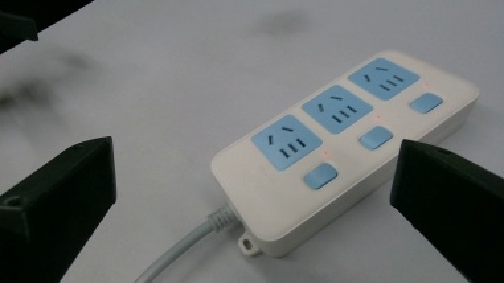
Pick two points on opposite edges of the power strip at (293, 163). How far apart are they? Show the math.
Real size ~ 7.3 cm
Edges: (266, 123), (331, 221)
Size in pixels = sqrt((331 - 266)**2 + (221 - 123)**2) = 118 px
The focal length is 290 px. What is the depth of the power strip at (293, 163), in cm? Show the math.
Distance from the camera = focal length * real size / size in pixels = 290 * 7.3 / 118 = 17.9 cm
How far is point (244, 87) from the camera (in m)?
0.273
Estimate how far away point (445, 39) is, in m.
0.246
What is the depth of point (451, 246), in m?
0.071
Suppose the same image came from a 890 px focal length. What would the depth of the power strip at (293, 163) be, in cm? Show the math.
Distance from the camera = focal length * real size / size in pixels = 890 * 7.3 / 118 = 55.1 cm
